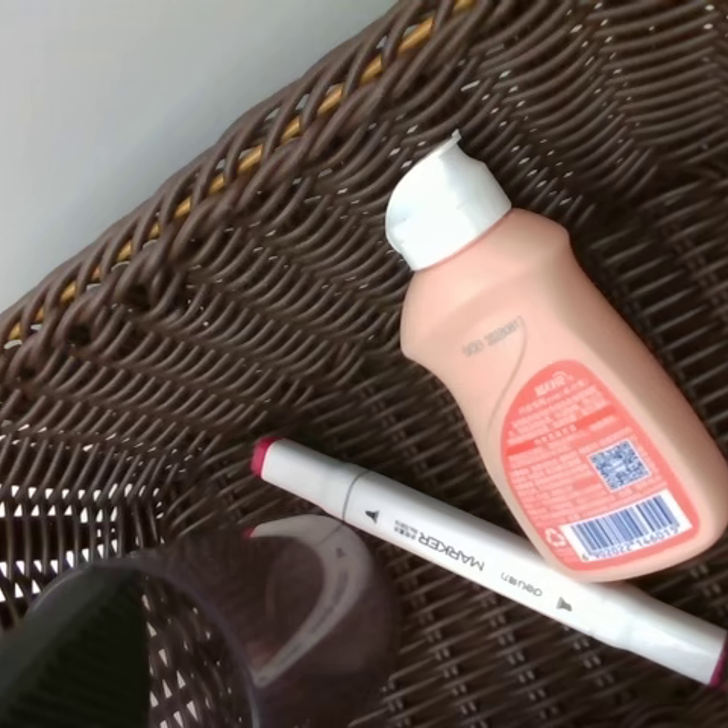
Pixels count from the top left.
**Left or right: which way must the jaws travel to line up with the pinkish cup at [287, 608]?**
Left.

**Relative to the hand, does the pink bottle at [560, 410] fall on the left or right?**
Right, no doubt.

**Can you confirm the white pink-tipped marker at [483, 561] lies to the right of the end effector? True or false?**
true

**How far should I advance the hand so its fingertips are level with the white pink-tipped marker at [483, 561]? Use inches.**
About 5 in.

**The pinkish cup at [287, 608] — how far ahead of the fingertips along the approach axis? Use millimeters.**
89 mm forward.

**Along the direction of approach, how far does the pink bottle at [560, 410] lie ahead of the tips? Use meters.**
About 0.10 m.

